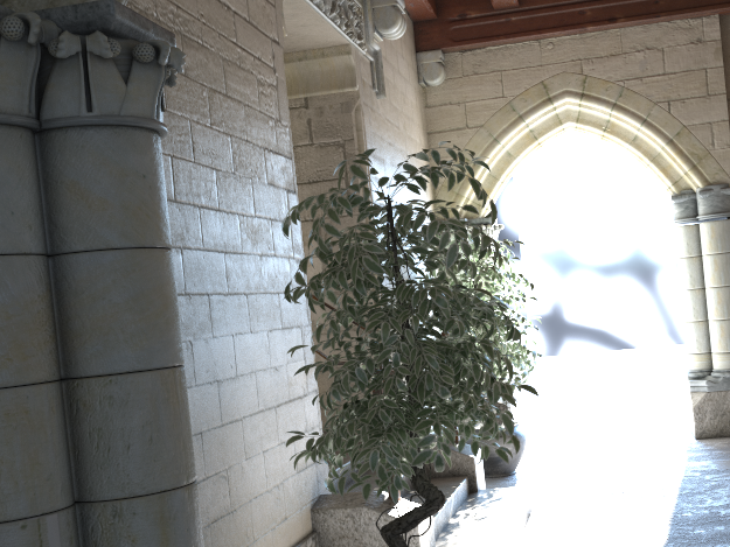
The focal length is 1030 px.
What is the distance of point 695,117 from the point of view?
7.12 m

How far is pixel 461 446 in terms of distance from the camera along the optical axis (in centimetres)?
318

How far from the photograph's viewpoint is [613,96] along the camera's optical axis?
726cm

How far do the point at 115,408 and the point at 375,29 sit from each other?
14.5 ft

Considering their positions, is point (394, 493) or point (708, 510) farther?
point (708, 510)

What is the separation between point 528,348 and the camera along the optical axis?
627 centimetres

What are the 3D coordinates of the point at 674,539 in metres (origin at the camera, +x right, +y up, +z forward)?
(1.35, -1.16, 4.37)

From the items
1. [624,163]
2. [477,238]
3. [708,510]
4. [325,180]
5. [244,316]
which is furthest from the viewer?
[624,163]

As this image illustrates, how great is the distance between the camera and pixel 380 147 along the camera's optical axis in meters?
5.95

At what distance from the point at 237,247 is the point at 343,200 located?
66 cm

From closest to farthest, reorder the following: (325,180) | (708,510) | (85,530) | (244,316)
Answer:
(85,530), (244,316), (708,510), (325,180)

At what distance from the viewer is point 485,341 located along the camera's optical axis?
306cm

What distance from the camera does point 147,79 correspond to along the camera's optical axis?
2.03 meters

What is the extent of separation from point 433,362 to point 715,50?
507 cm

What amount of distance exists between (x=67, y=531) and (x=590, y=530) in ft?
10.9

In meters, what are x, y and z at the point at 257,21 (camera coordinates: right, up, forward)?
(-0.40, 0.96, 4.04)

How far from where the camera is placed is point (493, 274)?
20.8 ft

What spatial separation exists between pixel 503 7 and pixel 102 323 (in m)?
5.86

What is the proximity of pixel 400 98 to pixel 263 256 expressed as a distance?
314 centimetres

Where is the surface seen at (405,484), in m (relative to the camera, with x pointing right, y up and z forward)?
(0.12, -0.63, 3.05)

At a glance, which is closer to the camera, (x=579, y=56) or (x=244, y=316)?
(x=244, y=316)

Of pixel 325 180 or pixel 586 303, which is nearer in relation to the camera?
pixel 325 180

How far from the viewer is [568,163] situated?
30.1 ft
